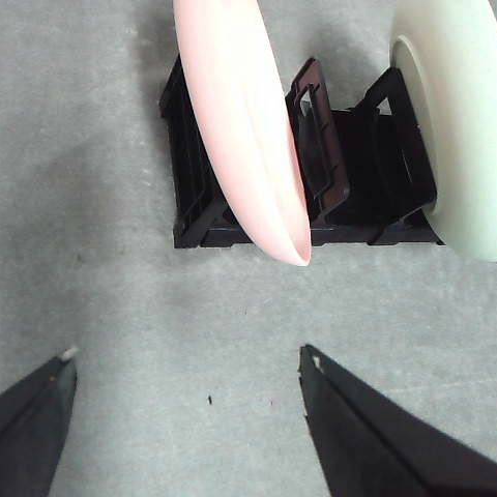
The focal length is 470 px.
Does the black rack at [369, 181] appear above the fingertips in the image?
Yes.
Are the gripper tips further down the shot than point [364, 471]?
No.
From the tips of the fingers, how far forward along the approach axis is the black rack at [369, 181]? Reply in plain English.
Moving straight along its axis, the tool tip reaches the level of the black rack at [369, 181] after 26.5 cm.
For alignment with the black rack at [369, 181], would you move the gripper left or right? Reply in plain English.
For alignment with the black rack at [369, 181], the direction of travel is right.
